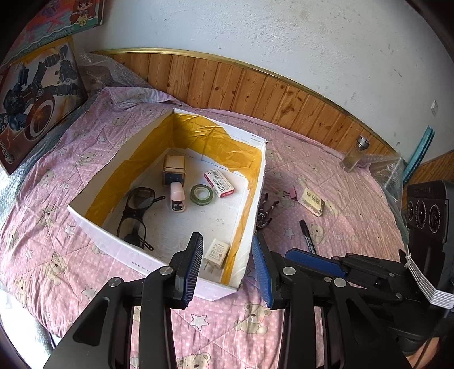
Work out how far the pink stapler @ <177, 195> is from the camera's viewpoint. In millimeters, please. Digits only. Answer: 304
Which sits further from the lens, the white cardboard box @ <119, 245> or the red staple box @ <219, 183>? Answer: red staple box
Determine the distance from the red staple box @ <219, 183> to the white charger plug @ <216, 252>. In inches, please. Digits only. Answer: 6.4
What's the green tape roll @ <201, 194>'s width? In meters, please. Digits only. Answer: 0.050
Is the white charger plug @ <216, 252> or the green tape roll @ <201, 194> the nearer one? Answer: white charger plug
